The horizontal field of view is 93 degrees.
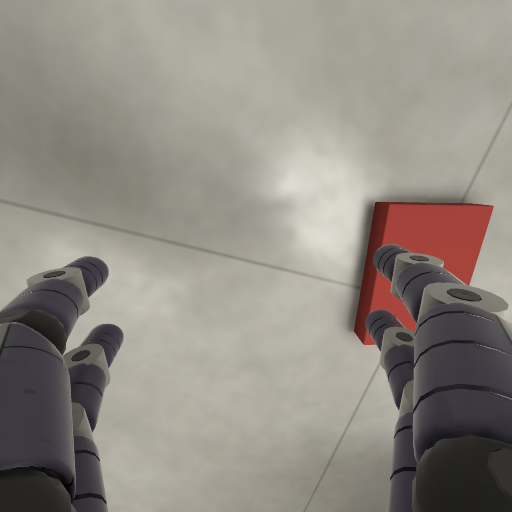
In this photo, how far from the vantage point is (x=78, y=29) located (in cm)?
29.7

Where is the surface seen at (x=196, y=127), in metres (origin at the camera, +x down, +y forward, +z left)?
(-0.180, 0.336, 0.083)

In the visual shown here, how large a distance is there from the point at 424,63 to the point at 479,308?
0.395m

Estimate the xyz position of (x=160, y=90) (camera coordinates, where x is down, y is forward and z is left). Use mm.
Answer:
(-221, 321, 127)

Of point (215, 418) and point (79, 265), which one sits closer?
point (79, 265)

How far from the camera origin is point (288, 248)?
39.7 centimetres

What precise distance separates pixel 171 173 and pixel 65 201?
163 mm

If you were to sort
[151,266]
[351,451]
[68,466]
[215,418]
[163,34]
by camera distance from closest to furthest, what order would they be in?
[68,466], [163,34], [151,266], [215,418], [351,451]

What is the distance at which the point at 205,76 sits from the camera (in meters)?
0.319

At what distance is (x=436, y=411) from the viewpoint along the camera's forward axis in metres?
0.058

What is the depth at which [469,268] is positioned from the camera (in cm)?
38.1

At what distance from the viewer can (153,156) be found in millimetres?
344

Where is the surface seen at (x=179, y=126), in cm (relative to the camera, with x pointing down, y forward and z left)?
(-18.0, 33.5, 10.6)

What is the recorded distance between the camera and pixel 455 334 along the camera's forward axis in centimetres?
7.8

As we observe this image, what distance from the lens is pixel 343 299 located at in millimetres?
431

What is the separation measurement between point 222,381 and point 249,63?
52.7 cm

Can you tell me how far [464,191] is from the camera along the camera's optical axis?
38.4 centimetres

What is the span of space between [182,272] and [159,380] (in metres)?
0.231

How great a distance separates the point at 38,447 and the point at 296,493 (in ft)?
2.537

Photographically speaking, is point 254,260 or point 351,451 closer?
point 254,260

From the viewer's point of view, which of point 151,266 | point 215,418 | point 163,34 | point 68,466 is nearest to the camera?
point 68,466

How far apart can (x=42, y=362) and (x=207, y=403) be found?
490 millimetres

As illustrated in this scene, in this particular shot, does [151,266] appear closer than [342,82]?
No
